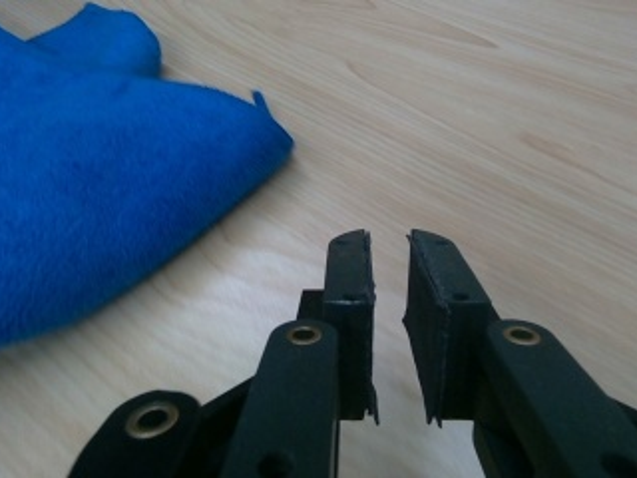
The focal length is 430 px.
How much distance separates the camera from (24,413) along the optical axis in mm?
139

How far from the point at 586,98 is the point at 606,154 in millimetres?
34

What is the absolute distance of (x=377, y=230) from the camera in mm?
160

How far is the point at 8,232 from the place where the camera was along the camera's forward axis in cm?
14.5

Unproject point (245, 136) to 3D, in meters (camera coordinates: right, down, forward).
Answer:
(-0.027, -0.038, 0.165)

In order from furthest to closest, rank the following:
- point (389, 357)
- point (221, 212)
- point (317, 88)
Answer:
point (317, 88) → point (221, 212) → point (389, 357)

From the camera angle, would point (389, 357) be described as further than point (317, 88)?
No

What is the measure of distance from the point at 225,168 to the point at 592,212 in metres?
0.14

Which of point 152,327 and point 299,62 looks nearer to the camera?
point 152,327

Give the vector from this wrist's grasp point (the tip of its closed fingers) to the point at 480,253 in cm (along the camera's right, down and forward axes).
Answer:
(4.0, -0.1, 3.9)

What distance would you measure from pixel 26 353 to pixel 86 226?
4.6 cm

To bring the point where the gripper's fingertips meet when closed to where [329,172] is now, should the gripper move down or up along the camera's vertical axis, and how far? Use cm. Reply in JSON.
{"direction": "up", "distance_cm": 3.4}

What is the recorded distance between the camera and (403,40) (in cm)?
22.0

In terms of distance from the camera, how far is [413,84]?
0.20 m

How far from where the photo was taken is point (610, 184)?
0.16m

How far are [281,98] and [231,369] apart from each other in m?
0.13

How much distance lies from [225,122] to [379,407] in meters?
0.11

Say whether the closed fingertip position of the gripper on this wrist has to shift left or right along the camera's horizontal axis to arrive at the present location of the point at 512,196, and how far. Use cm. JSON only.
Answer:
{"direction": "right", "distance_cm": 5.8}

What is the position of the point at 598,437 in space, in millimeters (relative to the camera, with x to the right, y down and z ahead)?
(32, 23, 47)

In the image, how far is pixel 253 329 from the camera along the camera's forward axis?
0.14m

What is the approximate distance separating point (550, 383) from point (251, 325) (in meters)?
0.10

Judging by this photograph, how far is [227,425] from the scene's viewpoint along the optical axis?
0.06 meters

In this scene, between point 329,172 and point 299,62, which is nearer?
point 329,172

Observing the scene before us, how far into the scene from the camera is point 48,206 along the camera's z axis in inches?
5.92

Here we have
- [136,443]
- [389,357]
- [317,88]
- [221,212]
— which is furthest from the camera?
[317,88]

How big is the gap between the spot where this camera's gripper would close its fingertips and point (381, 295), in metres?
0.04

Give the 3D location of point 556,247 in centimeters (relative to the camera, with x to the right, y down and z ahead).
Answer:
(8.5, 0.3, 14.8)
